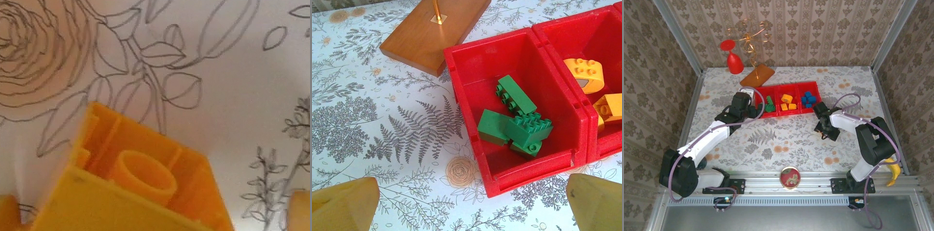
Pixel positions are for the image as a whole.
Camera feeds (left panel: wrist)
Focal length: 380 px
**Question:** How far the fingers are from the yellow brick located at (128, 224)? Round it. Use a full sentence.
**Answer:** The Euclidean distance from the gripper fingertips to the yellow brick located at (128, 224) is 3 cm.

